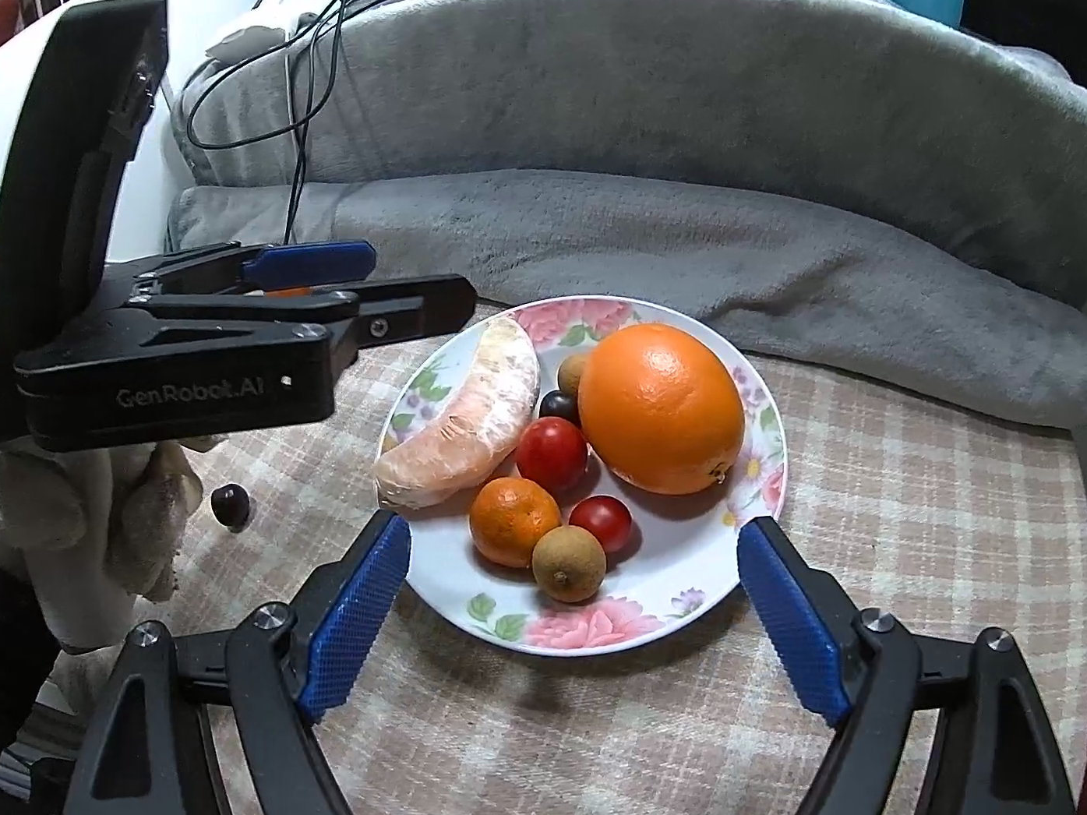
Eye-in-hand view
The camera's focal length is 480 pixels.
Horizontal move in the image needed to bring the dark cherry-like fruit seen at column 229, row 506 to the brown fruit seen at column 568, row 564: right.
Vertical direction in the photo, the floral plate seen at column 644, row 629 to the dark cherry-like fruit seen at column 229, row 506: up.
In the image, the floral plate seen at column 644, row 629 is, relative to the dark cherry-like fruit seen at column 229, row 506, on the right.
